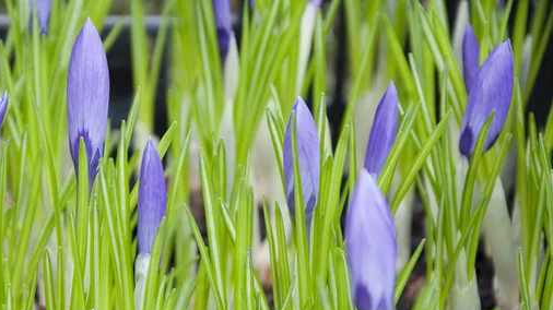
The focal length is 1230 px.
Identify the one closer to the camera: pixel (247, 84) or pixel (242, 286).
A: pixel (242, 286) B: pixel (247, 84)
A
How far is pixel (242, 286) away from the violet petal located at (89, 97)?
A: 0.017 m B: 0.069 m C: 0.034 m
B
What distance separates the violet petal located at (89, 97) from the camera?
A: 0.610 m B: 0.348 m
B
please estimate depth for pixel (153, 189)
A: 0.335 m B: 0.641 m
A
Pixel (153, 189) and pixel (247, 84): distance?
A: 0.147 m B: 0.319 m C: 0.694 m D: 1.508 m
A
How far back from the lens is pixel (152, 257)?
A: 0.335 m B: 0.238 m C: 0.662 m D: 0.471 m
A
